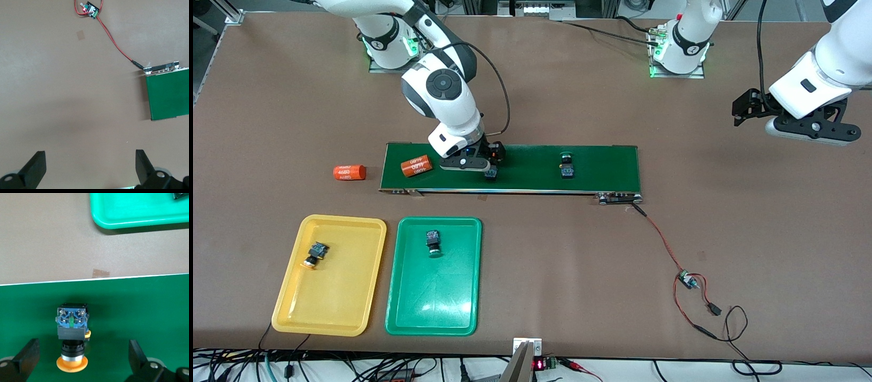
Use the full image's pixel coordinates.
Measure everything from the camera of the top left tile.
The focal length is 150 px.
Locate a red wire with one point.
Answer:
(112,39)

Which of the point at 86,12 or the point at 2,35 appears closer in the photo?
the point at 86,12

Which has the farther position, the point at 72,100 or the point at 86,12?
the point at 72,100

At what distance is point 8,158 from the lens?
0.665m

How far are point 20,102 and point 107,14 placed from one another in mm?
460

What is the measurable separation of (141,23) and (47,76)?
1.258 feet

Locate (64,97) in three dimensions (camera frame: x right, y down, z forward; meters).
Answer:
(-0.113, 0.011, 0.586)

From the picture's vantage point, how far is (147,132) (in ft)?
1.910

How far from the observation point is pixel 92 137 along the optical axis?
60.8cm

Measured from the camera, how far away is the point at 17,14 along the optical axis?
0.544 metres

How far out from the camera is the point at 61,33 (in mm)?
541

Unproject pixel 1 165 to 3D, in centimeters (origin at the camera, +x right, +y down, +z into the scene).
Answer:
(-40.8, 31.0, 67.5)

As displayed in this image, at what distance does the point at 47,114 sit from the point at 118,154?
0.325m

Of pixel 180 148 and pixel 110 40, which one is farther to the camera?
pixel 180 148

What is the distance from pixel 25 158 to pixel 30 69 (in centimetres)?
37.9

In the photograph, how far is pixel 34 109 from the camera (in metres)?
0.608

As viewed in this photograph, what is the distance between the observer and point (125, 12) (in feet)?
1.665

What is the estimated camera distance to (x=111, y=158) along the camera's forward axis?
0.619 m

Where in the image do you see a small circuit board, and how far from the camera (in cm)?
(91,10), 50.9 cm
